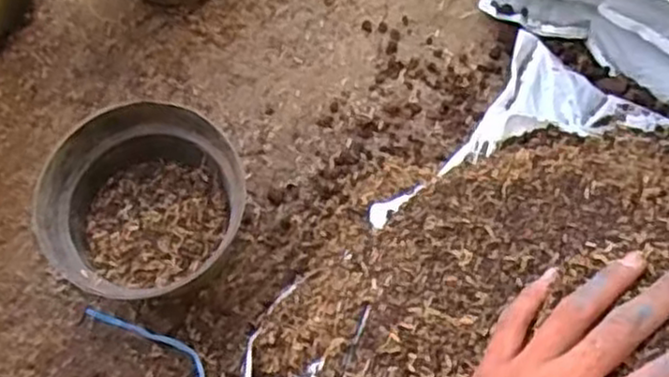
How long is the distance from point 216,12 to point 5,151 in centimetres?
23.2

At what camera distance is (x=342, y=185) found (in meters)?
0.639

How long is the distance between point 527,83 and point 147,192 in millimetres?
321

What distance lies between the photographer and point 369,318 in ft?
1.577

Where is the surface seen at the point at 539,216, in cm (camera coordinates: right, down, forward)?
(12.8, 1.7, 46.5)

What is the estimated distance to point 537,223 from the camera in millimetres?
458

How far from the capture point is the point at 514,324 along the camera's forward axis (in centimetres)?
40.1

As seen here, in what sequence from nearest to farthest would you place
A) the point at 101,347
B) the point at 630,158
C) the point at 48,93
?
the point at 630,158, the point at 101,347, the point at 48,93

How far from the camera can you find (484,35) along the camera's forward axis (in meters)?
0.693

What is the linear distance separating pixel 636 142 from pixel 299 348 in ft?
0.986

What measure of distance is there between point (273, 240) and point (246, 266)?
31 mm

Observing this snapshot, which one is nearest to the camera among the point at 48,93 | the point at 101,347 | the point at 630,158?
the point at 630,158

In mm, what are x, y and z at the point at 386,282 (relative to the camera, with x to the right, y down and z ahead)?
(35, 64, 501)

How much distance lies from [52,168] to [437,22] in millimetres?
372

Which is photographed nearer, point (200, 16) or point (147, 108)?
point (147, 108)

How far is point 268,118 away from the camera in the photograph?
66.6 cm

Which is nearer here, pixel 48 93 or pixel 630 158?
pixel 630 158

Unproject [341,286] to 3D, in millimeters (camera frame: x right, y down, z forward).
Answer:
(5, 70, 530)

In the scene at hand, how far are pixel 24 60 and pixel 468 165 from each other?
0.426 m

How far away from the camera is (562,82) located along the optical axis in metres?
0.613

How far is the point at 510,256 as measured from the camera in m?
0.445

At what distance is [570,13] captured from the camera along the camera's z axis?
2.152 feet

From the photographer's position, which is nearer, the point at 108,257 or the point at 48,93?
the point at 108,257
